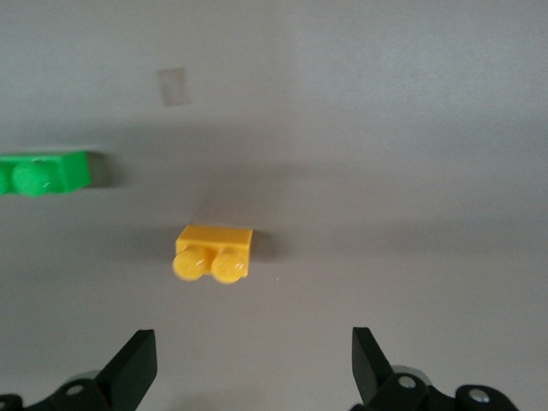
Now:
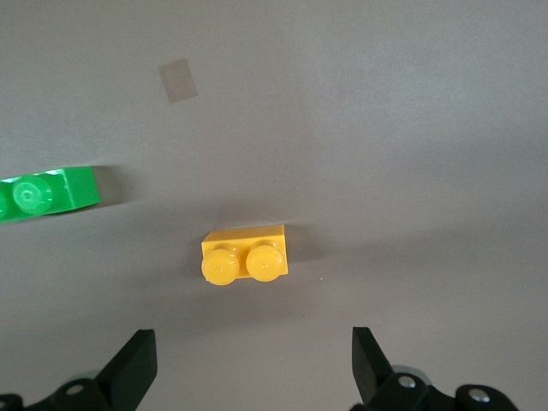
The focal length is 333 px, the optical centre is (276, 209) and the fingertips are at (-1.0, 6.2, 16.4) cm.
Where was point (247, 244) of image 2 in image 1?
[216, 247]
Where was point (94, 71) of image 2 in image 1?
[96, 65]
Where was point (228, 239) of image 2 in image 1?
[200, 239]
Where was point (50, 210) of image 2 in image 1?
[45, 193]
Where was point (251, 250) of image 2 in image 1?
[217, 255]
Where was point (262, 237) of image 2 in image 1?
[229, 243]
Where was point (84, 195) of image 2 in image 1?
[77, 179]
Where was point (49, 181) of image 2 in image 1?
[47, 167]
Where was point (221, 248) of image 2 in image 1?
[192, 249]
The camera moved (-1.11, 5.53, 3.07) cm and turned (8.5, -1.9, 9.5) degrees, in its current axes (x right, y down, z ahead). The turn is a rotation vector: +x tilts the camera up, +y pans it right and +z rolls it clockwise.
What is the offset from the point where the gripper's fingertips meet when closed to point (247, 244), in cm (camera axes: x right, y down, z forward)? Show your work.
Match in image 1: (216, 247)
Lens distortion: small
With the camera's turn undone = (216, 247) rotated by (-8.5, 1.9, -9.5) degrees = (237, 307)
Parallax in y = 307 - 244 = 63 px
Pixels from centre = 307 - 209 = 98 px
Depth = (focal length * move down - pixels from centre * move ahead) / parallax = (333 * 5.53 - 98 * 3.07) / 63 = (1841.49 - 300.86) / 63 = 1540.63 / 63 = 24.5 cm
Right of the camera = (x - centre x) * depth / focal length = (247 - 276) * 24.5 / 333 = -2.1 cm
Down from the camera = (y - centre y) * depth / focal length = (244 - 209) * 24.5 / 333 = 2.6 cm
Offset = (right, down, depth) - fingertips = (-2.1, 2.6, 24.5) - (-1.0, 6.2, 16.4) = (-1.1, -3.6, 8.1) cm
Would the fingertips close on that exact spot? no
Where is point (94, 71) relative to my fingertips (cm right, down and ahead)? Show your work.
Match in image 1: (96, 65)
Lens distortion: small
With the camera's turn undone = (96, 65) rotated by (-8.5, 1.9, -9.5) degrees = (102, 150)
Parallax in y = 150 - 71 = 79 px
Pixels from centre = 150 - 209 = -59 px
Depth = (focal length * move down - pixels from centre * move ahead) / parallax = (333 * 5.53 - (-59) * 3.07) / 79 = (1841.49 - (-181.13)) / 79 = 2022.62 / 79 = 25.6 cm
Right of the camera ≈ -14.2 cm
Down from the camera ≈ -10.7 cm
Offset = (right, down, depth) - fingertips = (-14.2, -10.7, 25.6) - (-1.0, 6.2, 16.4) = (-13.2, -16.9, 9.2) cm
Would the fingertips close on that exact spot? no
